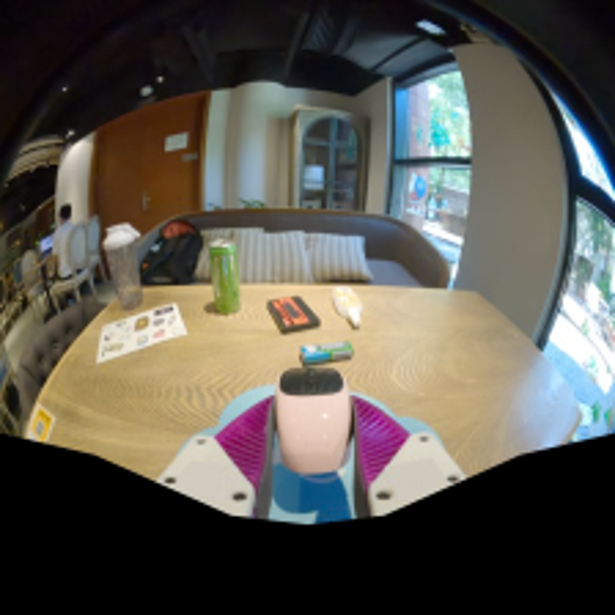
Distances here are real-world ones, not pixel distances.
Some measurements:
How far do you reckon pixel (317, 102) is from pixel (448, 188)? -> 2.08 m
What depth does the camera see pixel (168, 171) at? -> 2.30 m
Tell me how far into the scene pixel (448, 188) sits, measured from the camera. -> 1.43 m
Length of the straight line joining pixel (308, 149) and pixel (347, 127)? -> 0.54 m
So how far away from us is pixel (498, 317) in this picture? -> 0.54 m
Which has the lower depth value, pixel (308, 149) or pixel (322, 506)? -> Pixel (322, 506)
